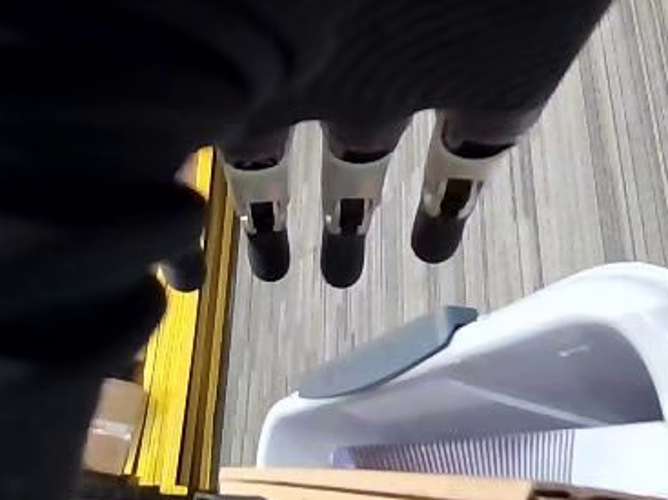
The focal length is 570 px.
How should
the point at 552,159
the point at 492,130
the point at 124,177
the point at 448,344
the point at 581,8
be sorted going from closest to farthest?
1. the point at 124,177
2. the point at 581,8
3. the point at 492,130
4. the point at 448,344
5. the point at 552,159

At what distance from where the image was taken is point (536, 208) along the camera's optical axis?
98.3cm

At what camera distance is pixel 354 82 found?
0.094m

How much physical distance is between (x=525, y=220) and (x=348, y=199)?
0.860 meters

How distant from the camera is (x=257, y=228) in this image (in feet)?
0.663

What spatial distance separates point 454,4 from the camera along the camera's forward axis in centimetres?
8.0

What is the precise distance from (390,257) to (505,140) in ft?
3.558

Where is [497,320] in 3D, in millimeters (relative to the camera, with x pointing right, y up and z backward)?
(82, -37, -307)

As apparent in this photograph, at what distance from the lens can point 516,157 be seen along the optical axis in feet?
3.447

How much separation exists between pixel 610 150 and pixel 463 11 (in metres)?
0.918

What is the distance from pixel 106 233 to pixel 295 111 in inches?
1.96

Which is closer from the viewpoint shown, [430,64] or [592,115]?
[430,64]

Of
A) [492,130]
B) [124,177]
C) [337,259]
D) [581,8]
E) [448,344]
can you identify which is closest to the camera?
[124,177]

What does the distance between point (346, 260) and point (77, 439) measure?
13.9 centimetres

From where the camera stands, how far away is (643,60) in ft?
3.032

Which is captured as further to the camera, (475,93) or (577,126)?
(577,126)

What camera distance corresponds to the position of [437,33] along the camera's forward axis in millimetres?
85

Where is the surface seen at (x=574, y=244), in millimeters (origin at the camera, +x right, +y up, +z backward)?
(343, 2, -908)

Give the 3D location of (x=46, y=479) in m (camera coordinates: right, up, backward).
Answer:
(-0.048, -0.038, -0.087)

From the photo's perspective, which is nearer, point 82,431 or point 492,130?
point 82,431

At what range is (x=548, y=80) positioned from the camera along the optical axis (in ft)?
0.346

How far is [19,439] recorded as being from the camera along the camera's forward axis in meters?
0.073

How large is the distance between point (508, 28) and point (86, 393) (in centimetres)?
7.9
